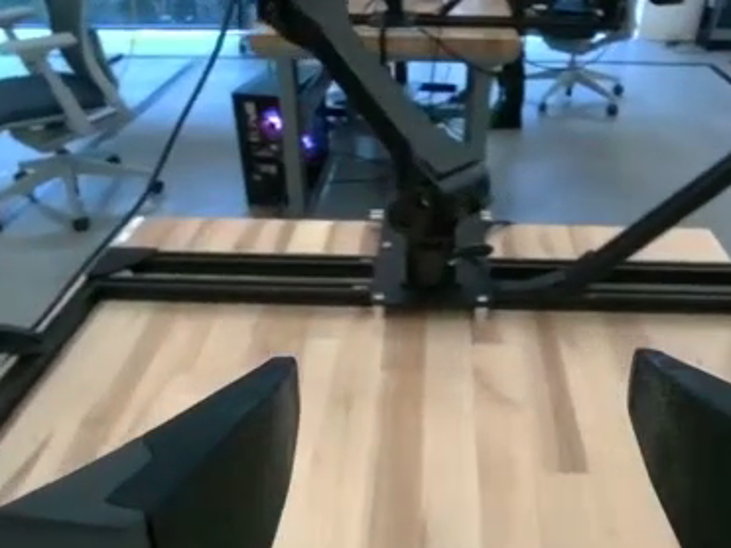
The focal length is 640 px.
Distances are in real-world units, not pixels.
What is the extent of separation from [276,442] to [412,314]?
591mm

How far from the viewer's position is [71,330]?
2.212 ft

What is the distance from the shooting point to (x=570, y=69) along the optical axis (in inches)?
159.18

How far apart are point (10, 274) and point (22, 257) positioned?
0.138 meters

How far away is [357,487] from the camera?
49.3cm

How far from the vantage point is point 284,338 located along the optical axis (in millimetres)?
654

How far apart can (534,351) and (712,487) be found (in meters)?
0.555

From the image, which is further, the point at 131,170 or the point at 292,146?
the point at 131,170

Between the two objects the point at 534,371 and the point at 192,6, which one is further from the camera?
the point at 192,6

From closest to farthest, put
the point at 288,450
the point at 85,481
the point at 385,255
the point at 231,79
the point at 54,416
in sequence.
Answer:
the point at 85,481
the point at 288,450
the point at 54,416
the point at 385,255
the point at 231,79

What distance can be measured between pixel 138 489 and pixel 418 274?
61.9 centimetres

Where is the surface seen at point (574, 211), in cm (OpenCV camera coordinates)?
(91.6, -27.2, 274.3)

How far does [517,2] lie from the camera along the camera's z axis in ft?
6.644

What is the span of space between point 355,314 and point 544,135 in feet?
10.334

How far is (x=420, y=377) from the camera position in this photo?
1.952 ft

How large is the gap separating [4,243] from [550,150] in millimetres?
2606

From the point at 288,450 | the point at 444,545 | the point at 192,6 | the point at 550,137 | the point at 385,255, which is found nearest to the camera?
the point at 288,450

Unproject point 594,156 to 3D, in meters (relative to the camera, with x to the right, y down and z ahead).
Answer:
(1.191, -0.610, 3.251)

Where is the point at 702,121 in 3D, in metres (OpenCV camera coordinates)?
(2.011, -0.912, 3.676)

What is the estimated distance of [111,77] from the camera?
283.4 centimetres

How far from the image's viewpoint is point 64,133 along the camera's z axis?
2770 mm

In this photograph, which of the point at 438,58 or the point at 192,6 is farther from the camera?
the point at 192,6

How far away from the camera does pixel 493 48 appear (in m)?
1.805
